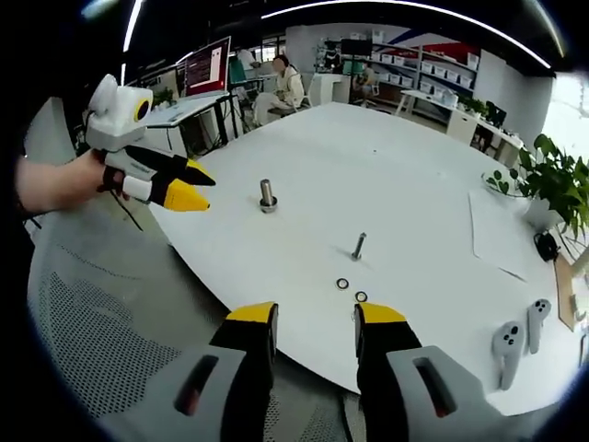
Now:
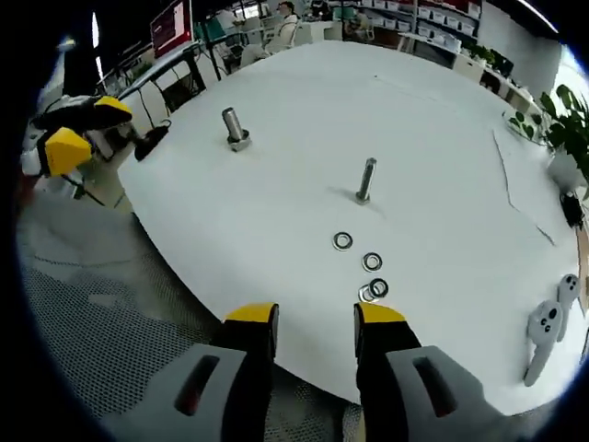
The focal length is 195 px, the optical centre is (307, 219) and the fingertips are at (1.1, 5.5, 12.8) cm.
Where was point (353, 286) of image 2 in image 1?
[347, 313]
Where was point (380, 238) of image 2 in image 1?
[367, 283]
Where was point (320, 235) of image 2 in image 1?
[325, 280]
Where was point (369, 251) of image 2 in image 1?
[359, 291]
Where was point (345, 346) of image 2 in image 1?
[343, 350]
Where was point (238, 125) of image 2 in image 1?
[270, 194]
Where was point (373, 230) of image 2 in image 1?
[362, 278]
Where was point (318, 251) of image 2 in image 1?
[323, 292]
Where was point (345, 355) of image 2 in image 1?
[346, 356]
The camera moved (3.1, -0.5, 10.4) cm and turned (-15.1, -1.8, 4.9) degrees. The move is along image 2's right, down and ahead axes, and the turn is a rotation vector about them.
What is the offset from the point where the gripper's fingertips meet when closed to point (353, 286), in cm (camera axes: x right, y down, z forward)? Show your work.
In image 1: (347, 313)
Lens distortion: too large to triangulate
Depth by eye: about 16.5 cm
Right of the camera: about 4.1 cm
Down from the camera: about 6.0 cm
Offset = (right, down, depth) - fingertips = (4.1, 6.0, 16.5) - (1.1, 5.5, 12.8) = (3.0, 0.5, 3.7) cm
Between the fingers? no
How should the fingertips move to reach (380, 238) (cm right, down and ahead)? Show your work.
In image 1: (367, 283)
Lens distortion: too large to triangulate
Depth by eye: about 18.4 cm
Right of the camera: about 7.2 cm
Down from the camera: about 1.9 cm
Offset = (right, down, depth) - fingertips = (7.2, 1.9, 18.4) - (1.1, 5.5, 12.8) = (6.1, -3.6, 5.6) cm
Between the fingers? no
